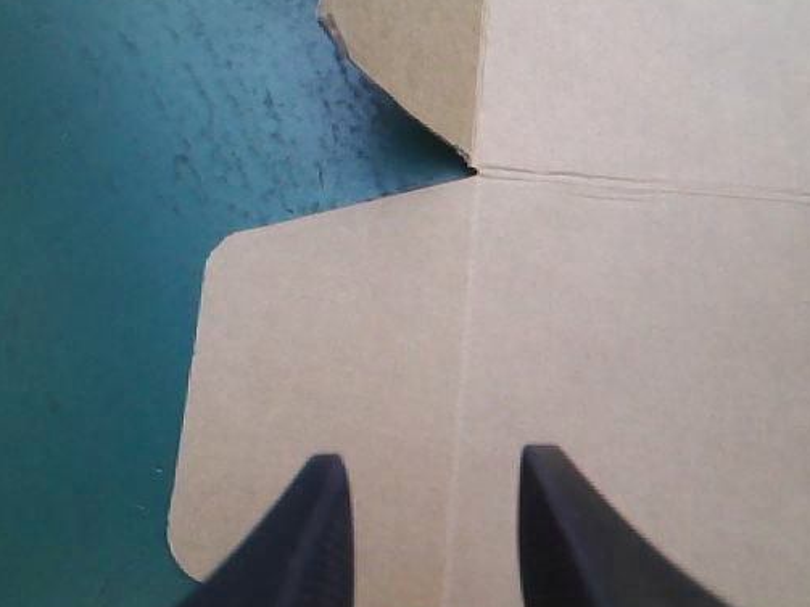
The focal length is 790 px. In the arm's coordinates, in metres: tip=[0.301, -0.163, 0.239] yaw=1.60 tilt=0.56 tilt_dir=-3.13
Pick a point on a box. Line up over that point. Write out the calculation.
Box: at (691, 358)
Spot straight below the gripper: (429, 478)
Offset right in the picture ≈ 0.096 m
Offset up in the picture ≈ 0.039 m
Picture right, in the arm's axes = (cos(yaw), sin(yaw)) = (cos(1.60), sin(1.60)) = (-0.029, 1.000)
Picture up, in the arm's axes = (-sin(yaw), cos(yaw)) = (-1.000, -0.029)
Move = offset right × picture right + offset up × picture up = 0.096 × (-0.029, 1.000) + 0.039 × (-1.000, -0.029) = (-0.042, 0.095) m
New position = tip + move = (0.301, -0.163) + (-0.042, 0.095) = (0.259, -0.068) m
Length of the move = √((-0.042)² + 0.095²) = 0.104 m
Lined up already (within 0.02 m)? 0.104 ≥ 0.02, so no
